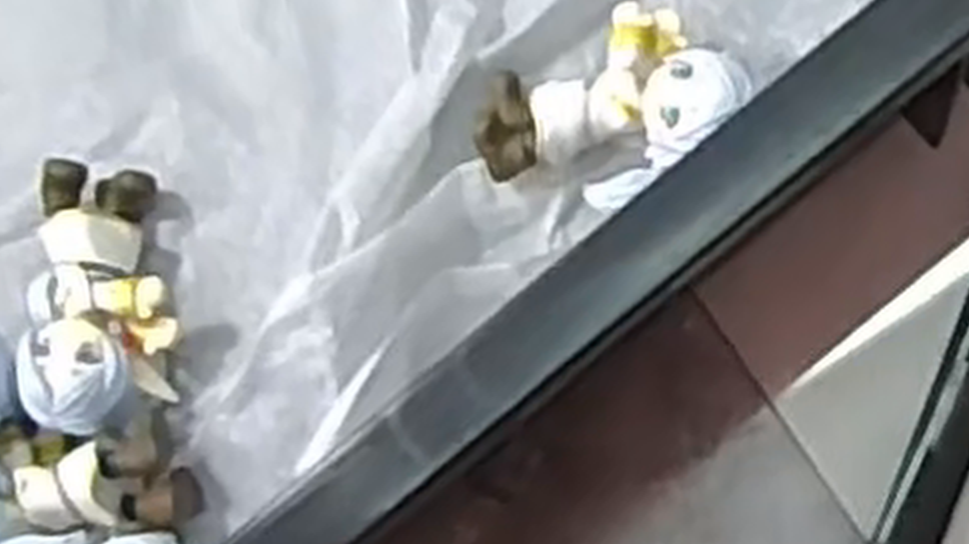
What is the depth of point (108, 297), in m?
0.366
